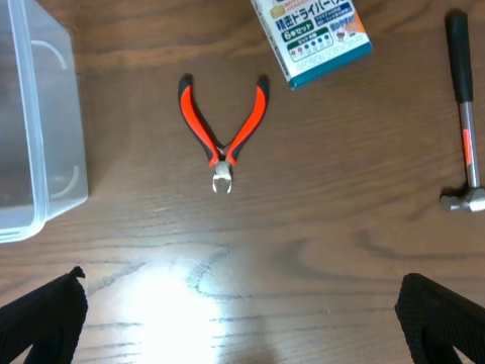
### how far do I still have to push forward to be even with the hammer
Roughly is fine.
196 millimetres

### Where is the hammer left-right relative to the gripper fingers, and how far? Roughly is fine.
right by 222 millimetres

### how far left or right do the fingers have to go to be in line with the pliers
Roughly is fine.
left by 16 millimetres

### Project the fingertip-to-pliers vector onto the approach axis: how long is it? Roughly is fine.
218 millimetres

